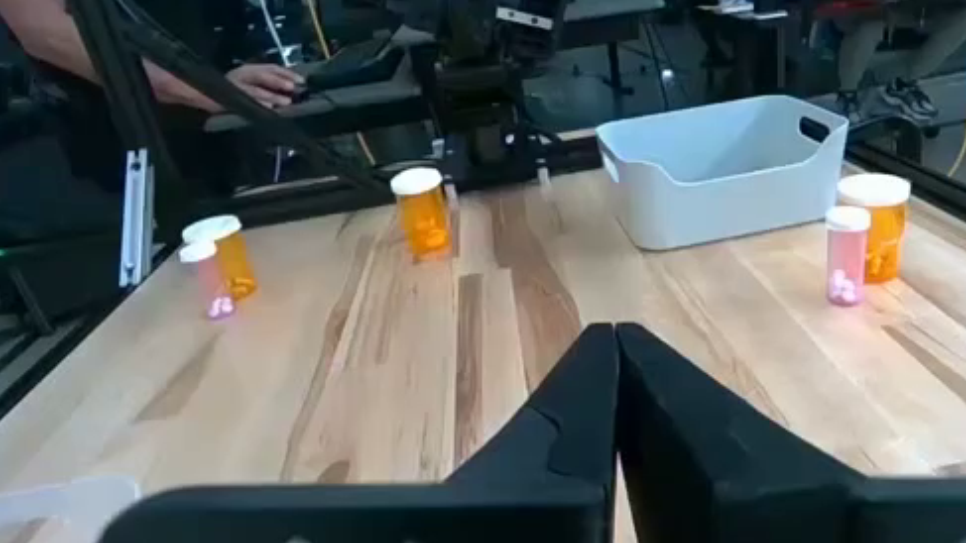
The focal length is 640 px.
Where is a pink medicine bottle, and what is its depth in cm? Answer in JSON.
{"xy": [845, 218], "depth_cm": 40.8}
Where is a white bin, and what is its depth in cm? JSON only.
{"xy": [687, 201], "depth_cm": 51.4}
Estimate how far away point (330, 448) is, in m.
0.361
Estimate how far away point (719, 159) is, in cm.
66.7
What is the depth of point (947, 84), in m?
3.279
